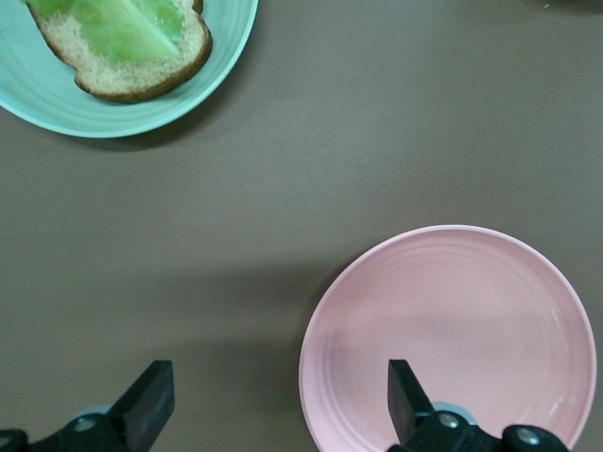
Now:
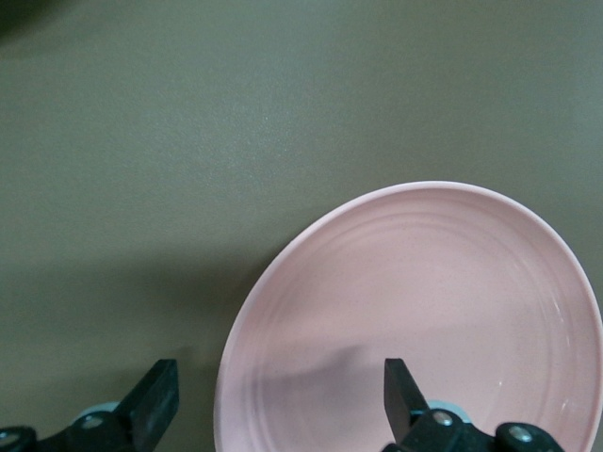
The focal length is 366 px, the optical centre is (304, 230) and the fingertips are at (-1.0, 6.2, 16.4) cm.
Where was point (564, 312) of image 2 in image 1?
[563, 324]
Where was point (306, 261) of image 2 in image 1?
[362, 275]
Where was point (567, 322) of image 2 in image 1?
[565, 332]
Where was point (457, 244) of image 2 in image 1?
[477, 268]
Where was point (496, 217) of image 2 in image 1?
[508, 251]
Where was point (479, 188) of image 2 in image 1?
[493, 231]
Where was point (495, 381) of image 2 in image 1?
[505, 373]
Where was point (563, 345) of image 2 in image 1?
[563, 350]
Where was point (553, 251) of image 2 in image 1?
[553, 280]
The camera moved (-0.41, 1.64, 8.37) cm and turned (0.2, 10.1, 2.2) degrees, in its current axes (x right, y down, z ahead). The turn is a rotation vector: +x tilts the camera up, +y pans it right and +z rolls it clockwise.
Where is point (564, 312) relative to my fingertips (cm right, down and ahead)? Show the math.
Same point in image 1: (563, 324)
Lens distortion: small
Without the rotation = (563, 324) rotated by (-0.2, -10.1, -2.2) degrees = (479, 308)
Parallax in x = 479 - 564 = -85 px
Pixels from centre = 479 - 304 = 175 px
Depth = (focal length * move right - pixels from centre * move ahead) / parallax = (366 * (-0.41) - 175 * 8.37) / (-85) = (-150.06 - 1464.75) / (-85) = -1614.81 / (-85) = 19.0 cm
Right of the camera ≈ 13.7 cm
Down from the camera ≈ 4.3 cm
From the fingertips = (right, down, depth) - fingertips = (13.7, 4.3, 19.0) - (-1.0, 6.2, 16.4) = (14.7, -1.9, 2.6) cm
Would closing now pinch that exact spot? no
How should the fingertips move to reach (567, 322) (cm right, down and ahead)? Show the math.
Same point in image 1: (565, 332)
Lens distortion: small
Without the rotation = (565, 332) rotated by (-0.2, -10.1, -2.2) degrees = (481, 315)
Parallax in x = 481 - 567 = -86 px
Pixels from centre = 481 - 304 = 177 px
Depth = (focal length * move right - pixels from centre * move ahead) / parallax = (366 * (-0.41) - 177 * 8.37) / (-86) = (-150.06 - 1481.49) / (-86) = -1631.55 / (-86) = 19.0 cm
Right of the camera ≈ 13.8 cm
Down from the camera ≈ 4.9 cm
From the fingertips = (right, down, depth) - fingertips = (13.8, 4.9, 19.0) - (-1.0, 6.2, 16.4) = (14.8, -1.3, 2.6) cm
Would closing now pinch that exact spot? no
